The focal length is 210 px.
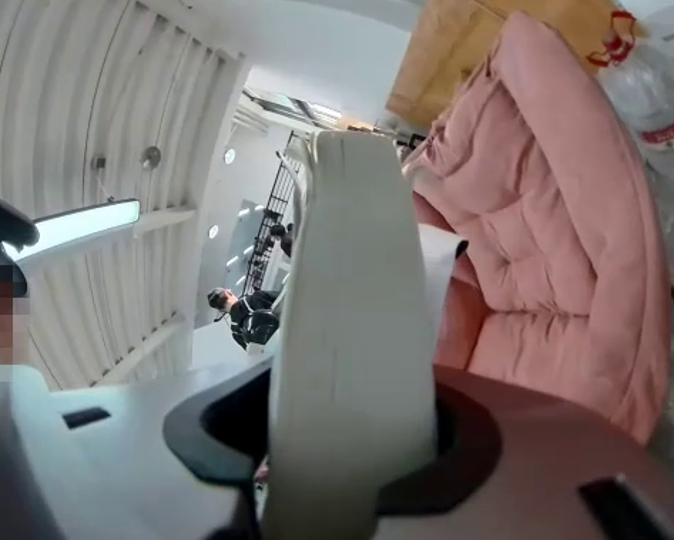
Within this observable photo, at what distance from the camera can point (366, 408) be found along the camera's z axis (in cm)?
6.1

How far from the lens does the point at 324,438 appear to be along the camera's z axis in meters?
0.057

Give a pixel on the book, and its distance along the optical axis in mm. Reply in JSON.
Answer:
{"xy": [349, 374], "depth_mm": 64}

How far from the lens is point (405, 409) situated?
0.200 feet

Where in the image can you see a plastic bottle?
(657, 117)

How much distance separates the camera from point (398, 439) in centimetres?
5.8

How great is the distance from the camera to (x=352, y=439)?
5.7cm

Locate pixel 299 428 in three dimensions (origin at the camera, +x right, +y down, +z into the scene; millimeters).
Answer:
(-11, 48, 58)

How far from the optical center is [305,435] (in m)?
0.057

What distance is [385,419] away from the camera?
0.060 m

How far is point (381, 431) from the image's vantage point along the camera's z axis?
5.9 cm
